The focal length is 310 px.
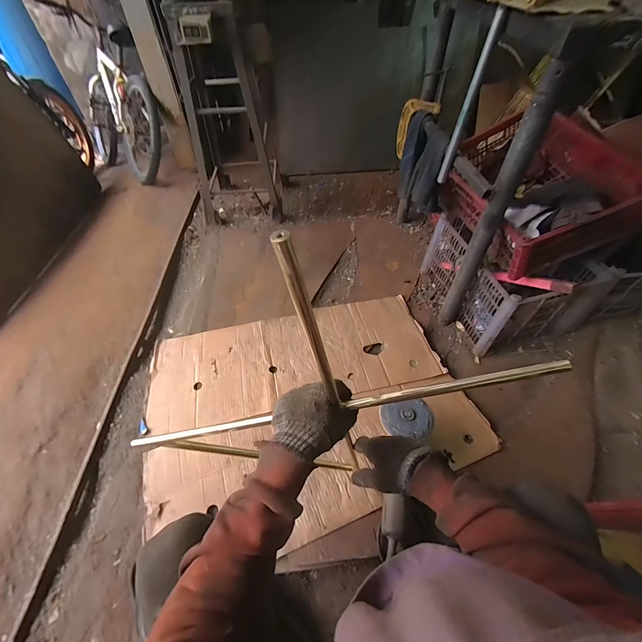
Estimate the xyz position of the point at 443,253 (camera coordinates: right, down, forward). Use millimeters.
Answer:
(396, -220, 1009)

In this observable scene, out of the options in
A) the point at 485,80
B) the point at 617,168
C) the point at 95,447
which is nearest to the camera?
the point at 617,168

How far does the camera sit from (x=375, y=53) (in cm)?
138.5

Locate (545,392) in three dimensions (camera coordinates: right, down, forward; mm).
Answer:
(620, 196, 858)

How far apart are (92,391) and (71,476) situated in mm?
239

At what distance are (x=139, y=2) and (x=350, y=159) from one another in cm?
99.1

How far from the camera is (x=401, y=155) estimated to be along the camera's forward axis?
103.0 cm

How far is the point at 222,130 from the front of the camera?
1.835 meters

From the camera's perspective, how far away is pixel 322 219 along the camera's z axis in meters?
1.365

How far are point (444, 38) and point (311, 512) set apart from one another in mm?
1240

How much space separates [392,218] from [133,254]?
1.092 meters

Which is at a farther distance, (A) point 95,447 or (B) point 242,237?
(B) point 242,237

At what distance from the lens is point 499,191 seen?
0.651 meters

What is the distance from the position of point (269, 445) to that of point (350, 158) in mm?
1578

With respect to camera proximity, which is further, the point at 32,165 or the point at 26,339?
the point at 32,165

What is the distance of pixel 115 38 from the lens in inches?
53.06

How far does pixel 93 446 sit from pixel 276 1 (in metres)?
1.724

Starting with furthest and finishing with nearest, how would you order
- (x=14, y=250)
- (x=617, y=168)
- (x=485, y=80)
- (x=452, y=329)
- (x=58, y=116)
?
(x=58, y=116) > (x=485, y=80) > (x=14, y=250) > (x=452, y=329) > (x=617, y=168)

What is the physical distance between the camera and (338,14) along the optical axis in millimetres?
1322

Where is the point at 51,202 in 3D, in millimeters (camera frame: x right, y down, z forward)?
(-1185, -523, 1369)

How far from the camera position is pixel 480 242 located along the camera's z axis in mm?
753

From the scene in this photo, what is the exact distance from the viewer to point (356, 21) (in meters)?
1.333

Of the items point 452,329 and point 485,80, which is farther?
point 485,80
